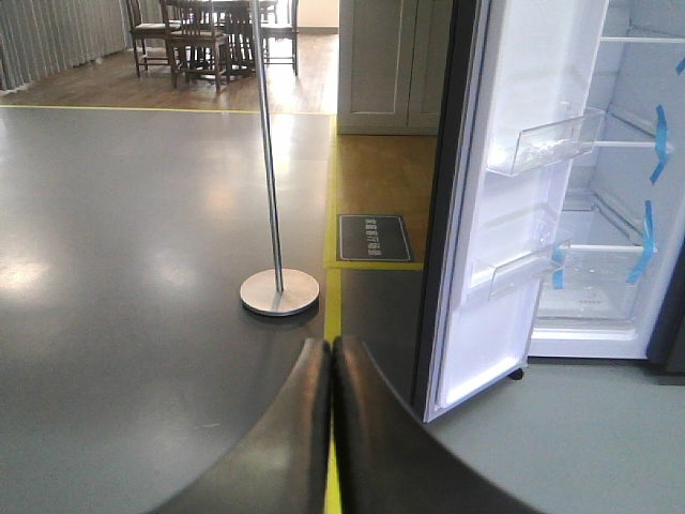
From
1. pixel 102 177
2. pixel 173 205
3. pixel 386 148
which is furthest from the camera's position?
pixel 386 148

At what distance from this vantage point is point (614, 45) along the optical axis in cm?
155.8

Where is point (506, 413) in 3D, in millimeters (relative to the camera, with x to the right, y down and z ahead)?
(452, 456, 1352)

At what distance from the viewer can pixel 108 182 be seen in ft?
9.335

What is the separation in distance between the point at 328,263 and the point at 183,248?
0.600m

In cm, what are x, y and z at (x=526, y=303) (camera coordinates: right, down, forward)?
(49.0, 17.2, 132.0)

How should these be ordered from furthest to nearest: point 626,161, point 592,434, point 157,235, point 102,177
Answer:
point 102,177, point 157,235, point 626,161, point 592,434

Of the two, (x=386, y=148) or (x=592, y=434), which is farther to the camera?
(x=386, y=148)

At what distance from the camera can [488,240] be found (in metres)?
1.102

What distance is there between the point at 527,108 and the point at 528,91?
35mm

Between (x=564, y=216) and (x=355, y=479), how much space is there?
180.0 centimetres

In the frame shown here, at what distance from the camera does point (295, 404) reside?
0.087 metres

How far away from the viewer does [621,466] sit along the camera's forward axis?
1.207 m

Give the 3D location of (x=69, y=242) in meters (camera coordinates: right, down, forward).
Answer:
(-1.076, 0.033, 2.209)

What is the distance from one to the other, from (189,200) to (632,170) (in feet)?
6.212

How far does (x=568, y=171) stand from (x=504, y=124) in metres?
0.255

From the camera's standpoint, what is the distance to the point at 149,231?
230.5cm

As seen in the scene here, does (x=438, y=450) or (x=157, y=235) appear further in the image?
(x=157, y=235)

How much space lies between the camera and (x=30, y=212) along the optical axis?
2.486 metres

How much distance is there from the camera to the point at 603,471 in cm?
119.4

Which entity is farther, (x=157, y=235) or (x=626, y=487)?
(x=157, y=235)

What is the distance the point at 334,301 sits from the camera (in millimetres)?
1811

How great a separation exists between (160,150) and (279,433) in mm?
3478
